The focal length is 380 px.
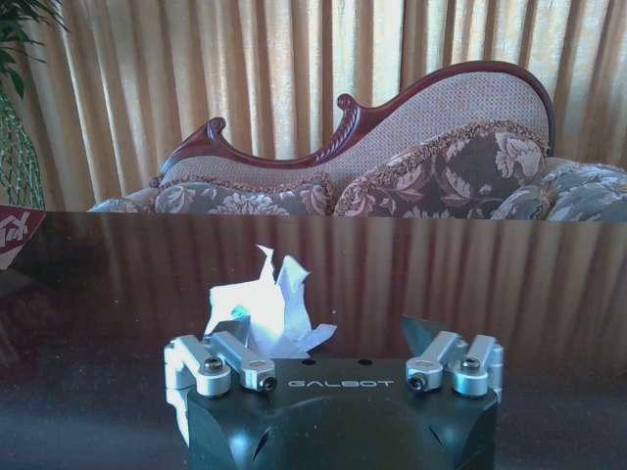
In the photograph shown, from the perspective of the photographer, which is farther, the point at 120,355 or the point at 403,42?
the point at 403,42

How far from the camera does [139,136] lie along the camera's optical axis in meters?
2.299

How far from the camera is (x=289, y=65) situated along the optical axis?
6.622ft

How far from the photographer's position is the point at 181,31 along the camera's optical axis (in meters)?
2.060

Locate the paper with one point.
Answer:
(265, 305)

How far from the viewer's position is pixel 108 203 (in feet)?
4.895

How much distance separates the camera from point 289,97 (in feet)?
6.794

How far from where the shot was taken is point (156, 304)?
28.8 centimetres

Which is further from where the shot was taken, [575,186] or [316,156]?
[316,156]

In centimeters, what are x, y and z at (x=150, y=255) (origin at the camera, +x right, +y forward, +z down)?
(-15.8, 38.0, 1.7)

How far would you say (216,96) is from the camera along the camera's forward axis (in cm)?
215.0

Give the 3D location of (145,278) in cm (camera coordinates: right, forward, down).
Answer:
(-14.2, 33.1, 3.6)

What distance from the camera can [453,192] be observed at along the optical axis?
1303mm

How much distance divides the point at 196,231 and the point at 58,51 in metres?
2.400

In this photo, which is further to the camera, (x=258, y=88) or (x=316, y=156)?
(x=258, y=88)

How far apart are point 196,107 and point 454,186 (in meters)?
1.560

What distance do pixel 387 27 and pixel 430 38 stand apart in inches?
9.13

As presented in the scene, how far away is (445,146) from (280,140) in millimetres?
1099
